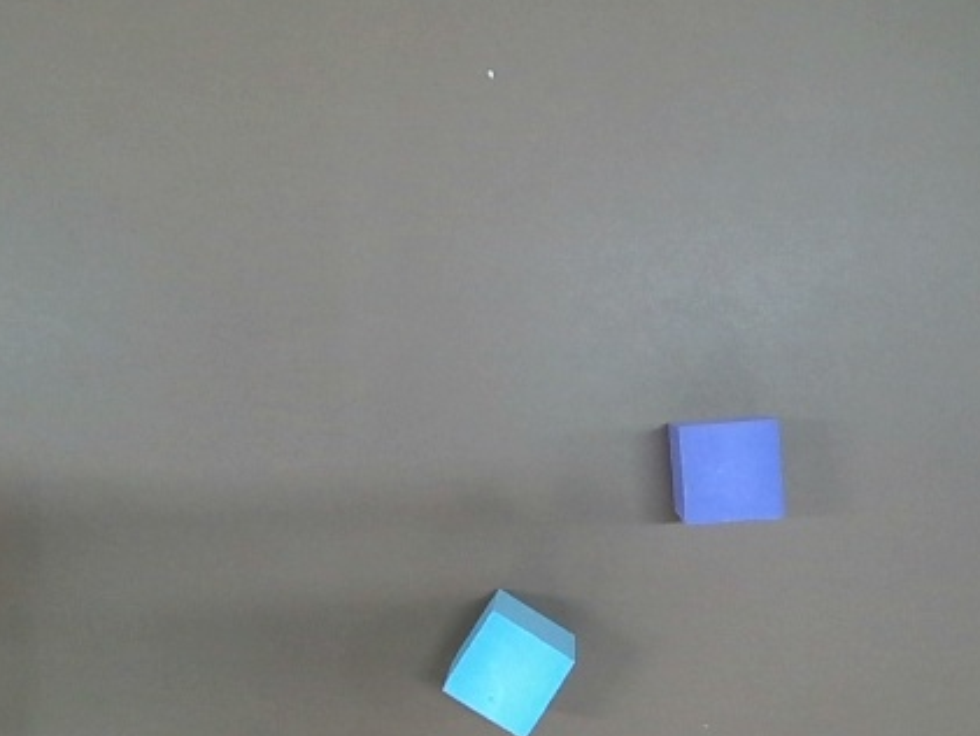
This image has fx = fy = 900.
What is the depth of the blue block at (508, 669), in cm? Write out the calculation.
Real span ≈ 7.0 cm
Edge pixels: (482, 713), (542, 616)
Span in the image = √((542 − 482)² + (713 − 616)²) = 114 px
Depth = focal length × real span / span in the image = 900 × 7.0 / 114 = 55.3 cm
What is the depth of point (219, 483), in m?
0.60
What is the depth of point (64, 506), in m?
0.60
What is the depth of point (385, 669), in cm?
60.6
